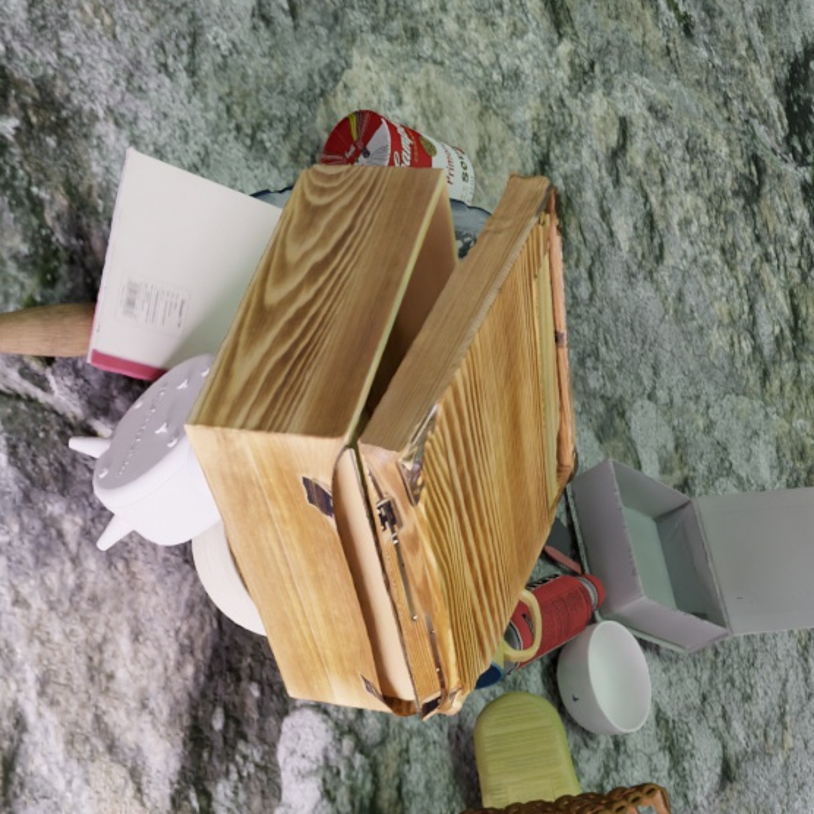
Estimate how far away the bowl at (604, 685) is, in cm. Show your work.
Endpoints: (604, 620), (604, 734)
True size ≈ 10.7 cm
Apparent size = 734 - 620 = 114 px
Focal length ≈ 1340 px
Depth = focal length × true size / apparent size = 1340 × 10.7 / 114 = 125.8 cm
